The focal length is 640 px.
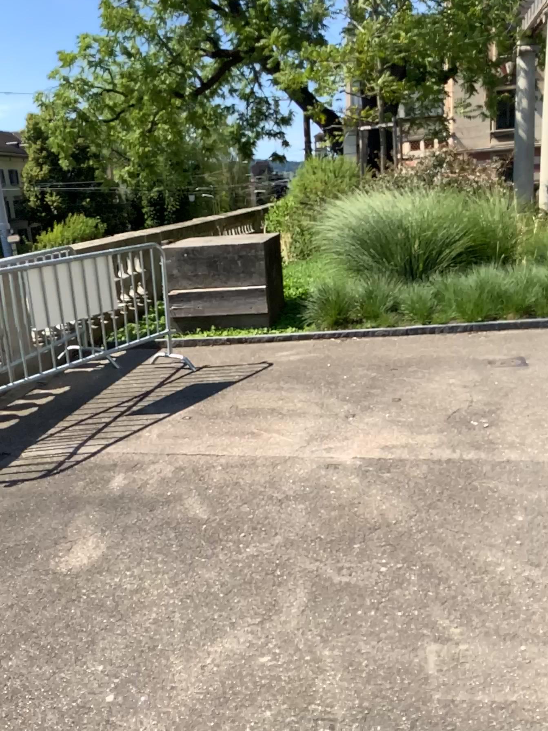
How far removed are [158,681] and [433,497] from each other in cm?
151

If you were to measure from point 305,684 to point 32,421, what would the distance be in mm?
3269

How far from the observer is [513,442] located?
136 inches

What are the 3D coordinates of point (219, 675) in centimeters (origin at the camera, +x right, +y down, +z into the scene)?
(-17, 97, 202)

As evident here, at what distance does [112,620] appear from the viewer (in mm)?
2349

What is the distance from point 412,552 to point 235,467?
1268 mm

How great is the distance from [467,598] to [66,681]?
1360 mm

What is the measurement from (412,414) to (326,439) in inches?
23.4

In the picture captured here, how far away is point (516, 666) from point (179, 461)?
2205mm

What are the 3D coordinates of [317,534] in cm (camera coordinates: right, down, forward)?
(19, 73, 278)

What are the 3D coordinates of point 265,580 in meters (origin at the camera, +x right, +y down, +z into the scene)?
(-0.03, 0.83, 2.49)

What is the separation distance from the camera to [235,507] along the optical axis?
122 inches

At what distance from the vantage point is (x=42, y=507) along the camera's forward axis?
329 cm

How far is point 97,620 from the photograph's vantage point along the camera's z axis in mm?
2357

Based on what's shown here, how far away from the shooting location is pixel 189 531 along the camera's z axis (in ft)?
9.58

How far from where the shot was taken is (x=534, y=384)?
166 inches

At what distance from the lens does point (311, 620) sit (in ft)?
7.32

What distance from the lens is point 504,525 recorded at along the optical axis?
8.78ft
